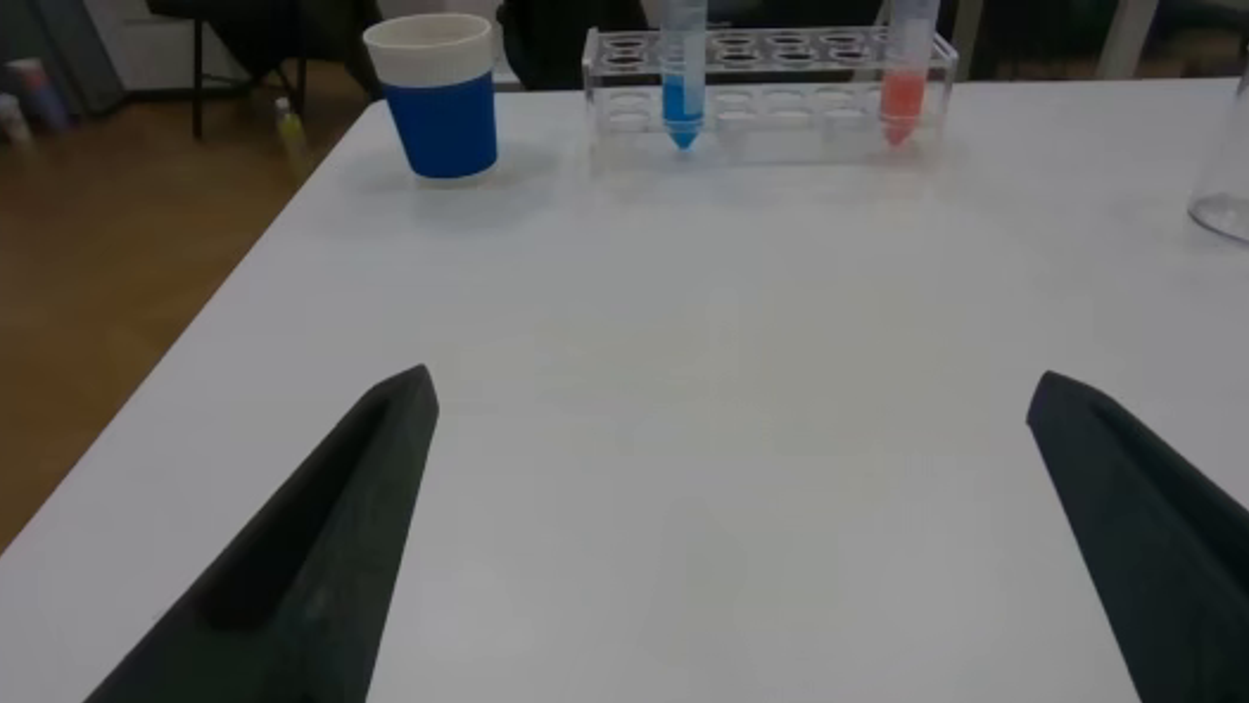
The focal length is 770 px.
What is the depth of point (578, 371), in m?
0.36
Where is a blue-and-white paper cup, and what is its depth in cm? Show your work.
Position in the image: (430, 48)
Edges: (385, 97), (492, 94)
Size in pixels = sqrt((492 - 385)^2 + (97 - 94)^2) = 107 px
Actual size: about 6.4 cm
Depth = focal length * actual size / size in pixels = 770 * 6.4 / 107 = 46.1 cm
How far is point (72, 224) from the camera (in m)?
2.04
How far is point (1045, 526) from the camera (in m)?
0.29
